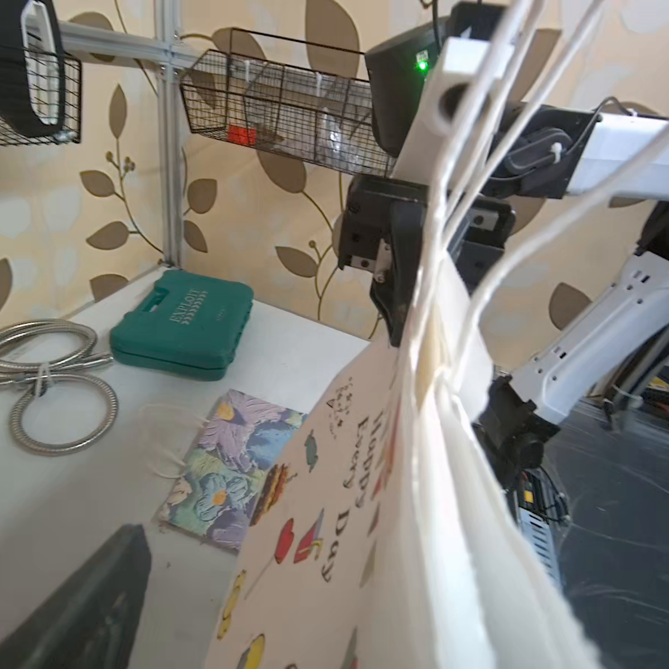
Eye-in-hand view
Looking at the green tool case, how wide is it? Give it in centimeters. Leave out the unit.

18.9

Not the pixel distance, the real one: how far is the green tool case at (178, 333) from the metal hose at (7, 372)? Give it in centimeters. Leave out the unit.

23.8

